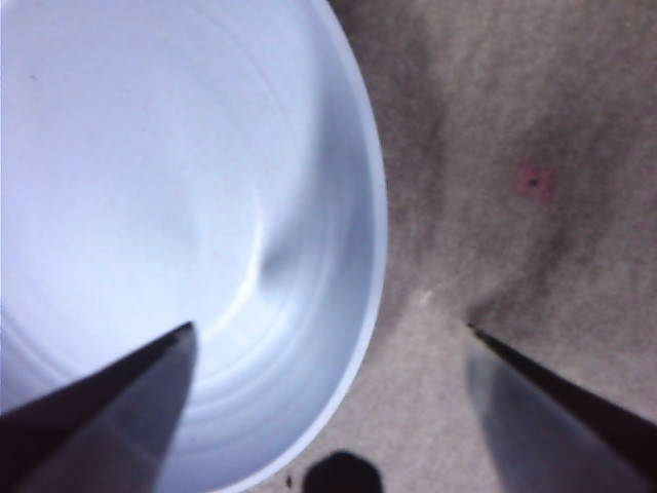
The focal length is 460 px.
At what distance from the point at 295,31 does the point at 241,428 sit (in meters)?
0.12

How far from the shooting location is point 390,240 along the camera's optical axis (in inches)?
5.74

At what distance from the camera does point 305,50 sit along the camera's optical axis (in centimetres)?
12.6

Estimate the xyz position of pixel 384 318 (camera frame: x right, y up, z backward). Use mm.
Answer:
(16, -24, -152)

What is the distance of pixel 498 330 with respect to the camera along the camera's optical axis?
142 mm

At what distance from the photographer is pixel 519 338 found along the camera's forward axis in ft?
0.46

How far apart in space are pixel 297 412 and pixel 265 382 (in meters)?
0.02

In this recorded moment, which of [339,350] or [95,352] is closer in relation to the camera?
[339,350]

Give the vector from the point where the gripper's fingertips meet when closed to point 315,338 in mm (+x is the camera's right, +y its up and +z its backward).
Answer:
(-6, -3, -10)

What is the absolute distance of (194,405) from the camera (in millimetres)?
171

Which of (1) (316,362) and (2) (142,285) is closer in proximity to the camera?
(1) (316,362)

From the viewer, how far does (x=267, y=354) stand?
0.16m

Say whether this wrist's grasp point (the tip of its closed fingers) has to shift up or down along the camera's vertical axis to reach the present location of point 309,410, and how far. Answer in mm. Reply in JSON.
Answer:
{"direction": "down", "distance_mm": 22}

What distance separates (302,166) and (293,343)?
58 millimetres

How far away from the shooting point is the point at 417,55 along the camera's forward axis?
13.2cm

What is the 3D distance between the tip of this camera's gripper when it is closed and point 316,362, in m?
0.01

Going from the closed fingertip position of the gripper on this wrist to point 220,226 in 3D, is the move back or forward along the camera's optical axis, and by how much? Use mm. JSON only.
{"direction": "forward", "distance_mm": 25}

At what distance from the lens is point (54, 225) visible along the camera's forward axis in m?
0.17

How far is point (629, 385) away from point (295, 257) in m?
0.11

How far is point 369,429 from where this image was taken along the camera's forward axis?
16.3 cm

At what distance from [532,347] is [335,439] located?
7.6 cm

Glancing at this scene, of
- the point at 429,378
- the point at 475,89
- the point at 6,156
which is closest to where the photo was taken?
the point at 475,89

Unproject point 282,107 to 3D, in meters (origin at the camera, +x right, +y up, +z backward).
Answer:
(-0.016, 0.042, -0.140)

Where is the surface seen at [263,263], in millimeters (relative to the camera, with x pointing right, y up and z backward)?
(-25, -6, -155)

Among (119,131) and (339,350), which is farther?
(119,131)

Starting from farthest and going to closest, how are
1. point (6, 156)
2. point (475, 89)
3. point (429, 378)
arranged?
point (6, 156) > point (429, 378) > point (475, 89)
